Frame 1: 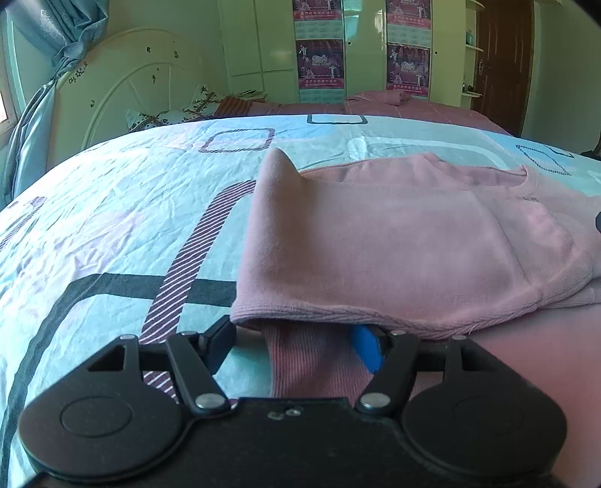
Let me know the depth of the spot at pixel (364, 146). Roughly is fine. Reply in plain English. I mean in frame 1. From the lens, the spot at pixel (364, 146) is about 35 cm away.
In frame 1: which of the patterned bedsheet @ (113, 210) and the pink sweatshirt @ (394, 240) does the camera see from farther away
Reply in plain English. Of the patterned bedsheet @ (113, 210) and the pink sweatshirt @ (394, 240), the camera is farther from the patterned bedsheet.
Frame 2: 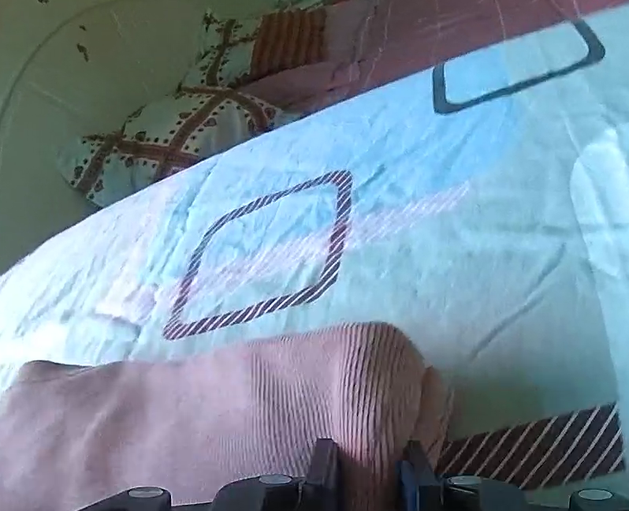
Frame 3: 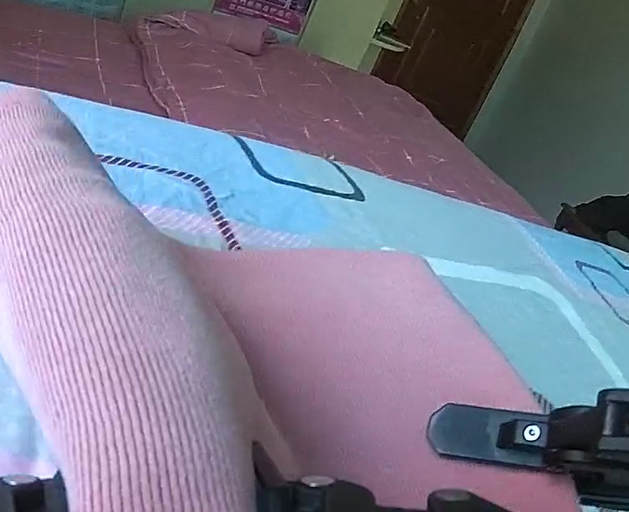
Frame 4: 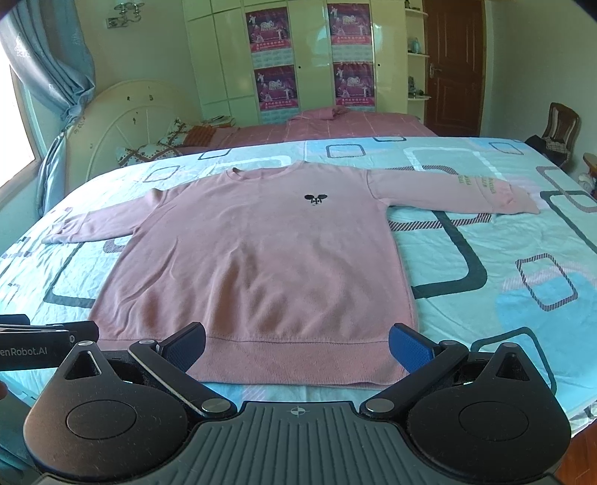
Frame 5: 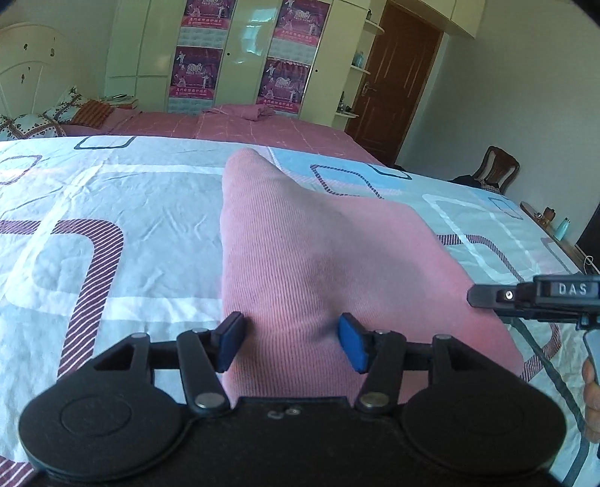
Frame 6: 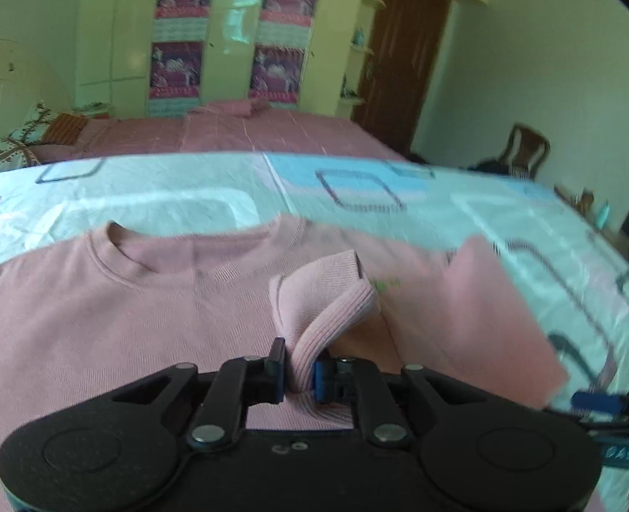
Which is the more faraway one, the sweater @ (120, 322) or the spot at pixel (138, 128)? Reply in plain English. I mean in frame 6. Checking the sweater @ (120, 322) against the spot at pixel (138, 128), the farther from the camera turns out to be the spot at pixel (138, 128).
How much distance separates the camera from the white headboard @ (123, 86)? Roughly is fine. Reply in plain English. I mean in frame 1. The distance from the camera to the white headboard @ (123, 86) is 83 cm.
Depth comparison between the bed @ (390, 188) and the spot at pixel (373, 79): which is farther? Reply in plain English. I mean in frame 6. Comparing the bed @ (390, 188) with the spot at pixel (373, 79), the object at greater depth is the spot at pixel (373, 79).
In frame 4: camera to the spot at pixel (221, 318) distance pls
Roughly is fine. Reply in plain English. The camera is separated from the spot at pixel (221, 318) by 33 cm.
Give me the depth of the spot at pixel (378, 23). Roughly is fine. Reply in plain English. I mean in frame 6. In camera coordinates, the spot at pixel (378, 23) has a depth of 230 cm.
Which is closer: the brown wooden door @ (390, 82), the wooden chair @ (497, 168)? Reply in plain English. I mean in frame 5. Between the brown wooden door @ (390, 82) and the wooden chair @ (497, 168), the lens is nearest to the wooden chair.
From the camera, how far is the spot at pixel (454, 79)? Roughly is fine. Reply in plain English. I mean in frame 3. The camera depth at the spot at pixel (454, 79) is 354 cm.
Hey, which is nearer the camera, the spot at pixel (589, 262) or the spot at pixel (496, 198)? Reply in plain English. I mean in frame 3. Out of the spot at pixel (589, 262) and the spot at pixel (496, 198), closest to the camera is the spot at pixel (589, 262).
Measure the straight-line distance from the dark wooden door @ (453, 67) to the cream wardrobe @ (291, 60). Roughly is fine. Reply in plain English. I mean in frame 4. The Euclidean distance from the dark wooden door @ (453, 67) to the cream wardrobe @ (291, 60) measures 193 cm.
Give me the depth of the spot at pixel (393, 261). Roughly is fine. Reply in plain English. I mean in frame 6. Seen from the camera, the spot at pixel (393, 261) lies at a depth of 28 cm.
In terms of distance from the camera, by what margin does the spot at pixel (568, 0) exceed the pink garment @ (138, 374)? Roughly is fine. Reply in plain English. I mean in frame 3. The front-to-back separation from the pink garment @ (138, 374) back to the spot at pixel (568, 0) is 315 cm.
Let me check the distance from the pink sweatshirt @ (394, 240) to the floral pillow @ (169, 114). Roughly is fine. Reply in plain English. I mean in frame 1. The 3D distance between the pink sweatshirt @ (394, 240) and the floral pillow @ (169, 114) comes to 121 cm.
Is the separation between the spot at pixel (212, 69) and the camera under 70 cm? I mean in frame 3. No.
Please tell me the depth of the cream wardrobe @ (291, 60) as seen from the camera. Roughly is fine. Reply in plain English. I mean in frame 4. The camera is separated from the cream wardrobe @ (291, 60) by 212 cm.
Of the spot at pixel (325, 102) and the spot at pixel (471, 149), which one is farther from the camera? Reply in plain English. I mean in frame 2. Ranking the spot at pixel (471, 149) and the spot at pixel (325, 102) by depth, the farther comes out as the spot at pixel (325, 102).
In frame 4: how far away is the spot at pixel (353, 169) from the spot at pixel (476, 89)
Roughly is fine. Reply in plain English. Straight-line distance, the spot at pixel (476, 89) to the spot at pixel (353, 169): 332 cm.
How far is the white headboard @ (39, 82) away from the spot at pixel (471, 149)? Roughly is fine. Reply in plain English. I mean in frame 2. The real-world distance between the white headboard @ (39, 82) and the spot at pixel (471, 149) is approximately 102 cm.
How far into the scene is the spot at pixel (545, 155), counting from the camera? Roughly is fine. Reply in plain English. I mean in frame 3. From where the picture was taken, the spot at pixel (545, 155) is about 337 cm away.
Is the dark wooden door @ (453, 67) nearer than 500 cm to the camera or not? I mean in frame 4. Yes.
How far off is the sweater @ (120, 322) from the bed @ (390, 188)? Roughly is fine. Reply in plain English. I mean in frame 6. The Euclidean distance from the bed @ (390, 188) to the sweater @ (120, 322) measures 38 cm.
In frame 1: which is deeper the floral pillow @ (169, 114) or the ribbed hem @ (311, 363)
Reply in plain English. Of the floral pillow @ (169, 114) and the ribbed hem @ (311, 363), the one with the larger depth is the floral pillow.
